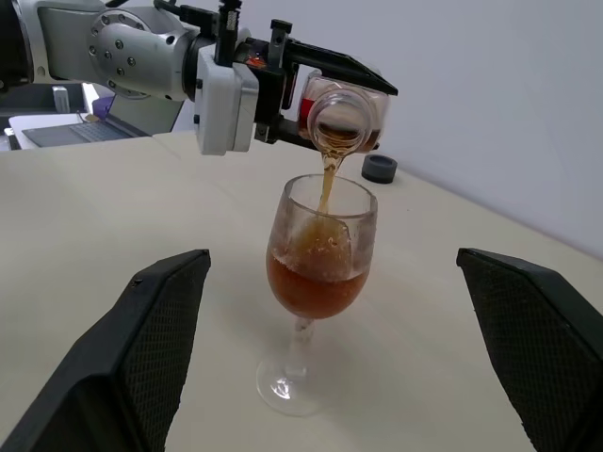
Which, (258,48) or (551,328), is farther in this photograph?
(258,48)

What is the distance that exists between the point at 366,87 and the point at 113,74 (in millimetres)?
168

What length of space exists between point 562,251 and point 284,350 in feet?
1.525

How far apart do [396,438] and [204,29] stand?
31.3cm

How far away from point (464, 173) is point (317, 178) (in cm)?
51.1

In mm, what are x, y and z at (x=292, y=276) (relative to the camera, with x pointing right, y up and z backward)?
(-3, -30, -227)

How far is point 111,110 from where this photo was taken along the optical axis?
1.044 m

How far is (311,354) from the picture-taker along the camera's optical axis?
320 millimetres

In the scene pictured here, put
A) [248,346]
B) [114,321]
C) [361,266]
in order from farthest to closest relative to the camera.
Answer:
[248,346] → [361,266] → [114,321]

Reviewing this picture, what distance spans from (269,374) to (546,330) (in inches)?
10.23

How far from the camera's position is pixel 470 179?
0.660 metres

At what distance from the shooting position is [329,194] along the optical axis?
248mm

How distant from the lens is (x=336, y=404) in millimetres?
284

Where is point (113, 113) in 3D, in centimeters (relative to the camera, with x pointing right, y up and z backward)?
(-52.1, 32.1, -104.0)

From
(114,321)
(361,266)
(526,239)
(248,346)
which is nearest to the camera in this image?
(114,321)

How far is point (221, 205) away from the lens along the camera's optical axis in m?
0.520

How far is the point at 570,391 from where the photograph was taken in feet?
0.206

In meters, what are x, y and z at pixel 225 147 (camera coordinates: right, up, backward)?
(-0.039, 0.043, -0.200)

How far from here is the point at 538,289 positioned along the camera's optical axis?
72mm

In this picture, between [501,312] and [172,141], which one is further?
[172,141]

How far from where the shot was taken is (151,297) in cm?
7.0

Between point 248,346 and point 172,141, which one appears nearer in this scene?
point 248,346

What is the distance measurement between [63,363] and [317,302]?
0.591ft
